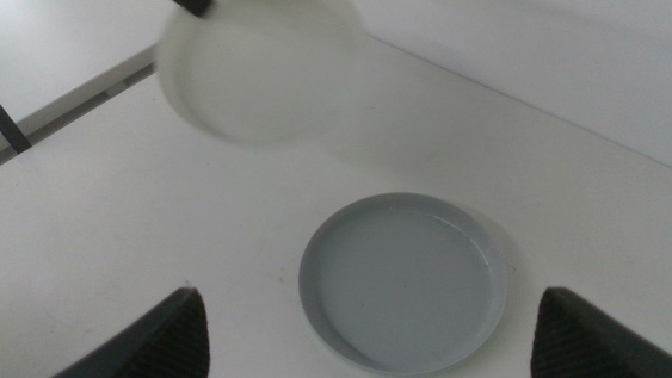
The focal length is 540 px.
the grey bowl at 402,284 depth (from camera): 0.489 m
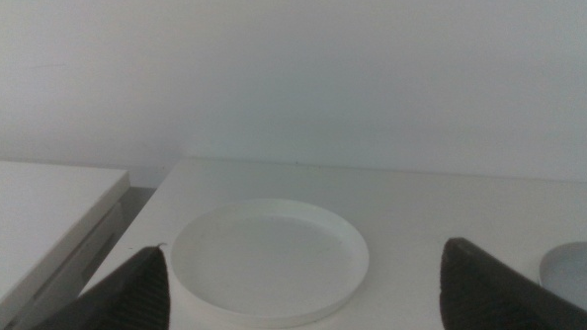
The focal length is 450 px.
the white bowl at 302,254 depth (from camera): 0.442 m
